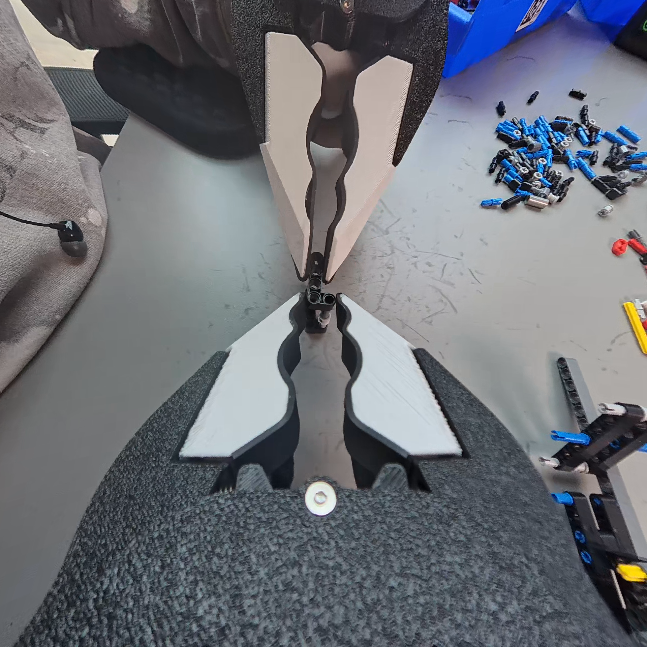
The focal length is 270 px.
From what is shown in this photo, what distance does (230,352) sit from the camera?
9.4 cm

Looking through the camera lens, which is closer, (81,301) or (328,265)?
(328,265)

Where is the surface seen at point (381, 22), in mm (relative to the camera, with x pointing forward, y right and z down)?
(115, 24, -127)

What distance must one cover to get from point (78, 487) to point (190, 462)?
0.140 m

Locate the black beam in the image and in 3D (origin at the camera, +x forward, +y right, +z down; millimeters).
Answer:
(316,264), at (151, -4, -33)

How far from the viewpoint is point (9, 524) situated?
13.5 cm

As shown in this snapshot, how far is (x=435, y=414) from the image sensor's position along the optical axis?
72 mm

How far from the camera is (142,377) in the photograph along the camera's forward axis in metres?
0.165

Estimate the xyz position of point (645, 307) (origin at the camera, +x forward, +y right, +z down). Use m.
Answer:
(0.207, 0.246, -0.012)

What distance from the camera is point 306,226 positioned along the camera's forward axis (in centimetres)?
13.3

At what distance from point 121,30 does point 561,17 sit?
528 mm

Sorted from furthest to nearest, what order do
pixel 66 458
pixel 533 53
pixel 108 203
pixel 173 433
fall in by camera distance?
pixel 533 53 > pixel 108 203 > pixel 66 458 > pixel 173 433

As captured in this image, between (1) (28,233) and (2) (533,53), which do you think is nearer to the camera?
(1) (28,233)

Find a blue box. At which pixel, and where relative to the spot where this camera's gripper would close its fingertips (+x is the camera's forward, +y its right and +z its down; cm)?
(507, 35), offset (15.1, 20.7, -30.8)

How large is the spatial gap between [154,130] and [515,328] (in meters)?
0.336

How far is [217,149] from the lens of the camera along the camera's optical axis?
0.228m

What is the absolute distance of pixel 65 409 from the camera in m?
0.156

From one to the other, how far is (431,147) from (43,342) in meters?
0.338

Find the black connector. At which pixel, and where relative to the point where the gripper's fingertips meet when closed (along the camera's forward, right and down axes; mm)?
(320, 299), offset (-9, -2, 2)

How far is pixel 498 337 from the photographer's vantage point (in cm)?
19.3
